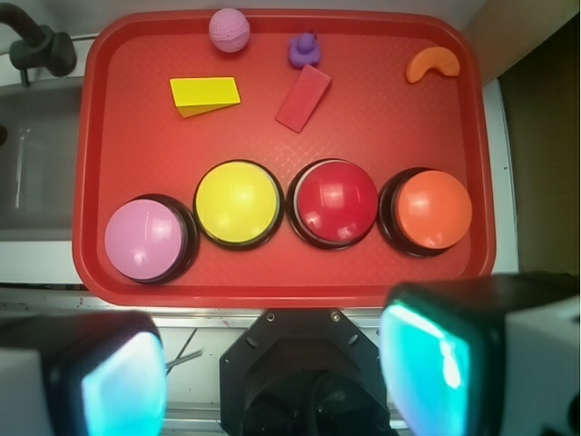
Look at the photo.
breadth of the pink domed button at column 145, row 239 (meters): 0.079
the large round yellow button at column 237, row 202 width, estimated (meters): 0.079
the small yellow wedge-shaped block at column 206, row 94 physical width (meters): 0.033
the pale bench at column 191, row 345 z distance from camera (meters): 0.291
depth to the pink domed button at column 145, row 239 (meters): 0.254
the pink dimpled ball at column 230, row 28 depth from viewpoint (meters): 0.274
